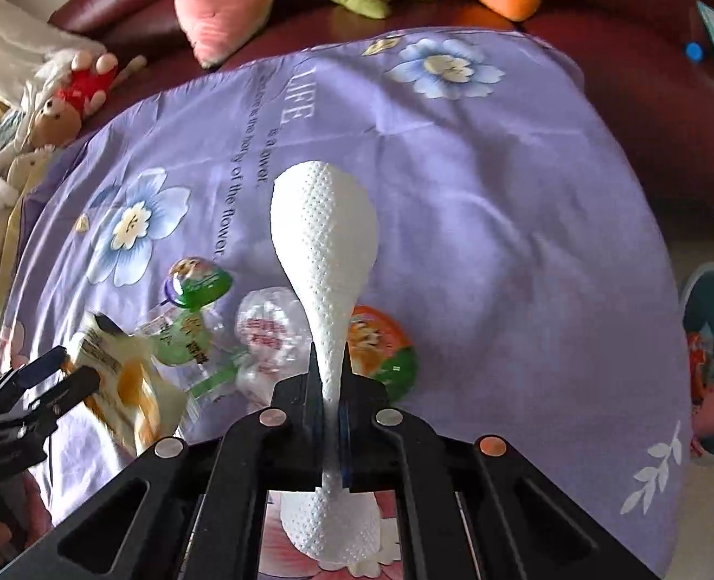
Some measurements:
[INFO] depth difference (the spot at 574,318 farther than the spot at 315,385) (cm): 10.1
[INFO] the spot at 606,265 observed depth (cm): 20.1
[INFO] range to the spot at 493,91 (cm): 29.0
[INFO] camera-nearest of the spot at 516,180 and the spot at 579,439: spot at 579,439
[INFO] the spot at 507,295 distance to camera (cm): 21.1
